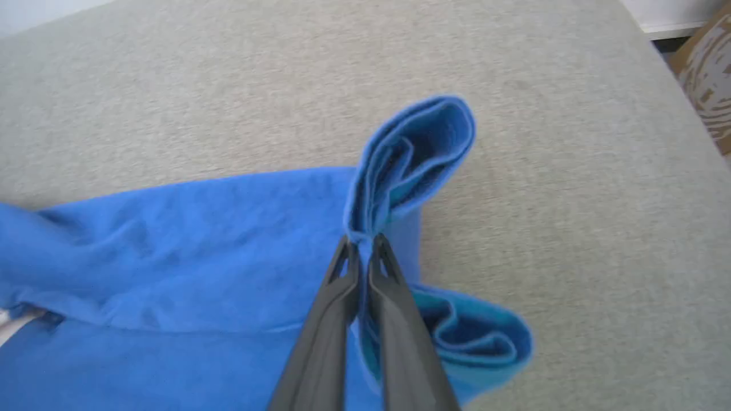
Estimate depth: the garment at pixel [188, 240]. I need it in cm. Approx. 15.9 centimeters
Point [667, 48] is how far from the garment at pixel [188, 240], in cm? Approx. 95.6 centimeters
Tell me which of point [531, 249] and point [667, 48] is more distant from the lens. Point [667, 48]
